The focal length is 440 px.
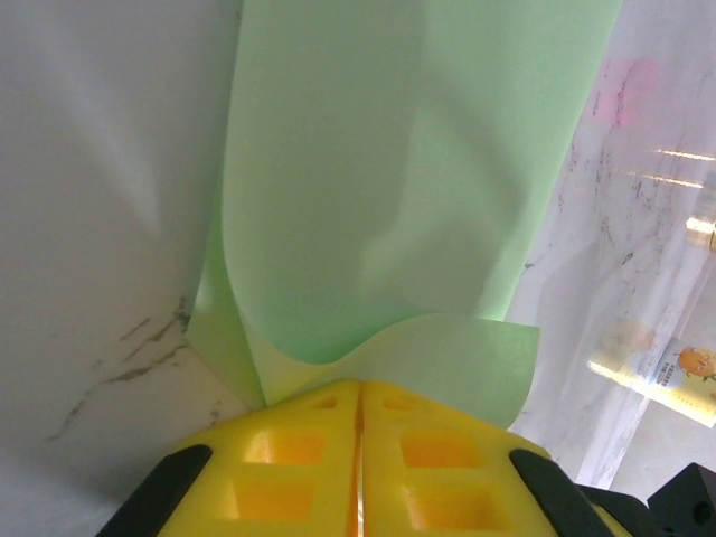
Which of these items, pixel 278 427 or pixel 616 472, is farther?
pixel 616 472

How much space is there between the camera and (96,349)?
52 millimetres

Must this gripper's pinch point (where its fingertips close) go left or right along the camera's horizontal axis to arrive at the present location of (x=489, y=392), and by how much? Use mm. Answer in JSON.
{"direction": "right", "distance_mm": 34}

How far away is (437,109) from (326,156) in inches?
1.04

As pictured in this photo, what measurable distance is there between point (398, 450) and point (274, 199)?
4.0cm

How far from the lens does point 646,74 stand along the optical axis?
0.146m

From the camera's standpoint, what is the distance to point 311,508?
51mm

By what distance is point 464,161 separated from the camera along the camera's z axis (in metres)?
0.089

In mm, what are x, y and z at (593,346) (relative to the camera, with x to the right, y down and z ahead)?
(125, 42, 230)

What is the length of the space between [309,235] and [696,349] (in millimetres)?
559

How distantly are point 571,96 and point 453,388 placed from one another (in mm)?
81

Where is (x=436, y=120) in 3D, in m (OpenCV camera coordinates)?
(0.015, -0.027, 0.080)

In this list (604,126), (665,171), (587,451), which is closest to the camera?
(604,126)

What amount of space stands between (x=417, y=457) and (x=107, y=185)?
0.059m

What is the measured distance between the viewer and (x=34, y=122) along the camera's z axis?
0.041 m

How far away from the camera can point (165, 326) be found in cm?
5.7

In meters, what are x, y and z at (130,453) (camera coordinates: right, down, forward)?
(-0.031, 0.026, 0.060)

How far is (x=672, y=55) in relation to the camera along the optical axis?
158mm

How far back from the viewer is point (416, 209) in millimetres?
84

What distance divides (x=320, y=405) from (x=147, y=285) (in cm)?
3.8

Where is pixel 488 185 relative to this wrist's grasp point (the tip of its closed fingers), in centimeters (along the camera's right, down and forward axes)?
(2.9, -4.8, 0.3)

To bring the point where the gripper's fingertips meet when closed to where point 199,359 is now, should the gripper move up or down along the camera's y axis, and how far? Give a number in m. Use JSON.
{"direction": "up", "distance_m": 0.016}

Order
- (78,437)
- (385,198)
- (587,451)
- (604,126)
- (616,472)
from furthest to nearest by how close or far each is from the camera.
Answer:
(616,472), (587,451), (604,126), (385,198), (78,437)

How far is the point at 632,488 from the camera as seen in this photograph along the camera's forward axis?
1.912 ft

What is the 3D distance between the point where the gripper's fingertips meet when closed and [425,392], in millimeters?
19

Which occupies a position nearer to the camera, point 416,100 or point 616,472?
point 416,100
